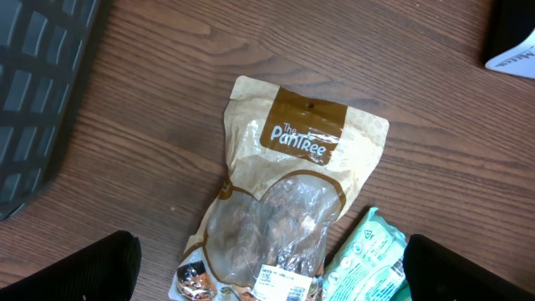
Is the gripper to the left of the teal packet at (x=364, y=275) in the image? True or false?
true
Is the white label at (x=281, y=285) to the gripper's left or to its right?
right
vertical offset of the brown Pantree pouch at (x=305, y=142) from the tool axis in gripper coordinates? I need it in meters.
down: 0.031 m
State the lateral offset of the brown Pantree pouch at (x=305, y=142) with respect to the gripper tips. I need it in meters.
right: 0.035 m
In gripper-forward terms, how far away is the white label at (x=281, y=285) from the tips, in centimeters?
~9.8 cm
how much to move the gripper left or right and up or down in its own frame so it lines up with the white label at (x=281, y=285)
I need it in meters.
right: 0.012 m, then down: 0.148 m
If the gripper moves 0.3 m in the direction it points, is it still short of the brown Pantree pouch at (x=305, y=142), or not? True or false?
false
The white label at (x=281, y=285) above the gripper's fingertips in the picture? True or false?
false
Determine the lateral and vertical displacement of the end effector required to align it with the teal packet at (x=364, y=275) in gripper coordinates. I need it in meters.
right: 0.097 m, then down: 0.158 m
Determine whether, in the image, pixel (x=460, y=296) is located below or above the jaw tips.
below
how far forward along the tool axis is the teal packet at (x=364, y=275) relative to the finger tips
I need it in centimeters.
~11.7 cm
